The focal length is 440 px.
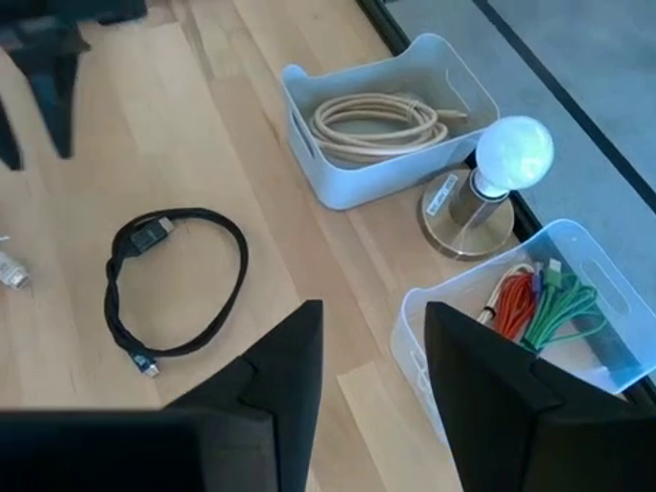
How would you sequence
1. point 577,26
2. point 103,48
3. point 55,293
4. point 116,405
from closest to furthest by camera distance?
1. point 116,405
2. point 55,293
3. point 103,48
4. point 577,26

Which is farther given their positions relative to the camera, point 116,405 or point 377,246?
point 377,246

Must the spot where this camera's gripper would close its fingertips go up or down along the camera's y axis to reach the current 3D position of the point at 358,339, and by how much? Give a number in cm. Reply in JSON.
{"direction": "down", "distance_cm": 6.7}

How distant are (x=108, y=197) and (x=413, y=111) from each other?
1.069ft

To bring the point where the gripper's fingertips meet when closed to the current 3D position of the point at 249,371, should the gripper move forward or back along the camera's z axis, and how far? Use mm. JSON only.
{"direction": "back", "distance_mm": 40}

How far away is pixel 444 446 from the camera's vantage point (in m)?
0.372

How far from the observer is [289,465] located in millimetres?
66

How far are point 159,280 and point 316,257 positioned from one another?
14.7 cm

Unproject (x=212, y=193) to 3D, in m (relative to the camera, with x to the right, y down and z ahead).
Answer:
(-0.117, -0.054, 0.455)

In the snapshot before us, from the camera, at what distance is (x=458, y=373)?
0.276ft

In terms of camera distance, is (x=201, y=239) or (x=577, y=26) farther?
(x=577, y=26)

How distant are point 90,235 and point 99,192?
0.049m

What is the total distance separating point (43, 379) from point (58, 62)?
0.244 m

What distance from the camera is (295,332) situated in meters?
0.085

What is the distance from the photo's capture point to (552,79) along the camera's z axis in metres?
1.923

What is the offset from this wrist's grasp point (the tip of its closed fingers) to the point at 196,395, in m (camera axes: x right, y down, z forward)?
(-0.031, 0.003, -0.046)

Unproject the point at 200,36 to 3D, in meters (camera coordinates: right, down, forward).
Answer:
(-0.158, -0.261, 0.552)

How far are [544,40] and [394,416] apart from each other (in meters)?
2.221

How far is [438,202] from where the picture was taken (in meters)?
0.459

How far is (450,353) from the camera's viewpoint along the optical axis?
8.8cm

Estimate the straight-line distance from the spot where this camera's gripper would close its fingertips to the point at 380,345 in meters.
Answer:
0.307

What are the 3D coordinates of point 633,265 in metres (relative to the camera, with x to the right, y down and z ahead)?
(1.075, 0.069, 1.531)

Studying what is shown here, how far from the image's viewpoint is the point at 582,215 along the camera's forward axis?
1.606m

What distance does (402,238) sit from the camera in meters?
0.456

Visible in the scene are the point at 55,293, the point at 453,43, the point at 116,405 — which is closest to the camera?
the point at 116,405

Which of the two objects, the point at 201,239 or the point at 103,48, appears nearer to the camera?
the point at 201,239

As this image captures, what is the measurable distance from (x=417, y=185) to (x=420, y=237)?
0.209ft
